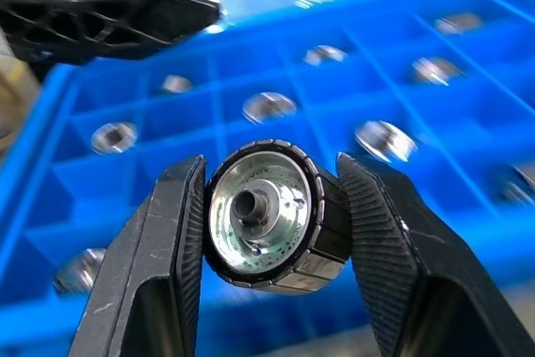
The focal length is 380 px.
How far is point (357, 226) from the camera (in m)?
0.083
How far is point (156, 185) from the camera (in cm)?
8.1
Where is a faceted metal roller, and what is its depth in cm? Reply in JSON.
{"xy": [278, 219], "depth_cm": 8.0}
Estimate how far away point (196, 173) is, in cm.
8.8
